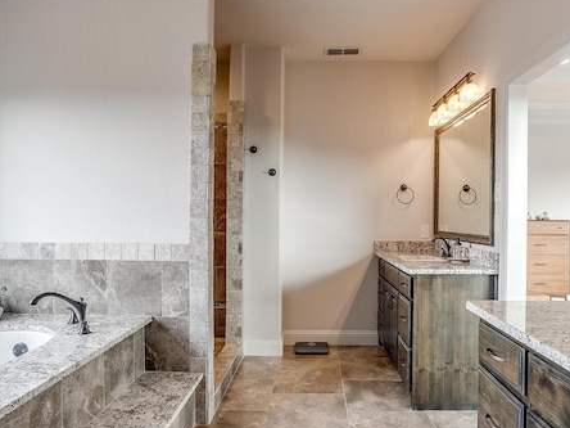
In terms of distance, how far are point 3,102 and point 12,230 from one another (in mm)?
776

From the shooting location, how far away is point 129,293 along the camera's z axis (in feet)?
8.50

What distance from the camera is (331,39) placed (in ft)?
11.8

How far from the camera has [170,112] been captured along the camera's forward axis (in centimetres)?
259

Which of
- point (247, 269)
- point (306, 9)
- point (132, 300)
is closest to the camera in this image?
point (132, 300)

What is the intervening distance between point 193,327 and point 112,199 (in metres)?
0.90

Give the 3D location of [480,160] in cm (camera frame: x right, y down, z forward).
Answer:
(140, -39, 290)

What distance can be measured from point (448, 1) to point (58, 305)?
127 inches

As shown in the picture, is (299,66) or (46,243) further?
(299,66)

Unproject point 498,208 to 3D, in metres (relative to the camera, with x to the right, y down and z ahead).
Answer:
(1.39, -0.03, 2.61)

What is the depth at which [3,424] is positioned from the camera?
148 centimetres

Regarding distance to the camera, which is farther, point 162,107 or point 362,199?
point 362,199

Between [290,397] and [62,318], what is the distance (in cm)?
151

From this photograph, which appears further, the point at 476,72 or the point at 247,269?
the point at 247,269

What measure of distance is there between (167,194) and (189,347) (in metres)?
0.92

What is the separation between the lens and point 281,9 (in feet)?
10.2

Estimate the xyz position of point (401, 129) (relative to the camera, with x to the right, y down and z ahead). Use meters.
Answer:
(1.14, -0.82, 4.02)

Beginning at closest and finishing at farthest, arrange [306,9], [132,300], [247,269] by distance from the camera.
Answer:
[132,300]
[306,9]
[247,269]

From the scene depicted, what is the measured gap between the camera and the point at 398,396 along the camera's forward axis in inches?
111

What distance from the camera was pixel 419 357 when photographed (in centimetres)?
261

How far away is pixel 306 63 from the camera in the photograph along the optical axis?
414cm

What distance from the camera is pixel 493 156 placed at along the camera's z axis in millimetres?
2682

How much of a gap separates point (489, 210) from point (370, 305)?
1.70 meters
